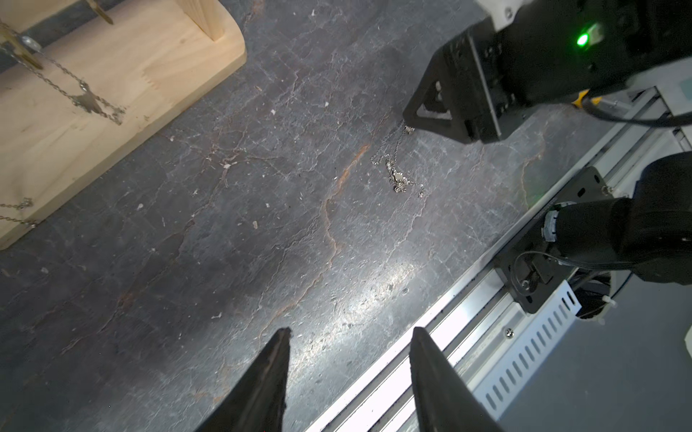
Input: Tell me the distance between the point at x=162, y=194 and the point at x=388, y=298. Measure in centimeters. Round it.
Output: About 22 cm.
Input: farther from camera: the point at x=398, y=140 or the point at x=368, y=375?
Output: The point at x=398, y=140.
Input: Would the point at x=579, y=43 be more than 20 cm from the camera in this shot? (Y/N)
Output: N.
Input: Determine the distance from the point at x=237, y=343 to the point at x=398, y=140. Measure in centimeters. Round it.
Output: About 23 cm.
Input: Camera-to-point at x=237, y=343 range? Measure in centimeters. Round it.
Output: About 20 cm.
